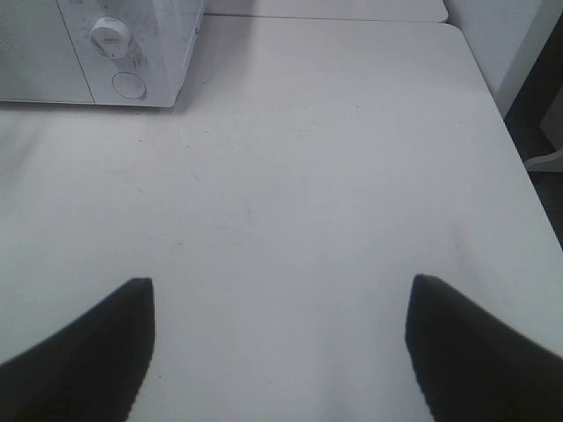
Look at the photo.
<question>Is 7 inches of forward travel too little to carry the fingertips to the point where they line up with the microwave seen at [83, 52]?</question>
<answer>Yes.</answer>
<question>Should the gripper move up or down in the image if it needs to get closer to the microwave seen at [83, 52]?</question>
<answer>Up.</answer>
<question>Moving left or right — which one takes the gripper toward the round button seen at [129, 87]?</question>
<answer>Left.</answer>
<question>To keep away from the microwave seen at [83, 52], should the gripper head left or head right?</question>
<answer>Right.</answer>
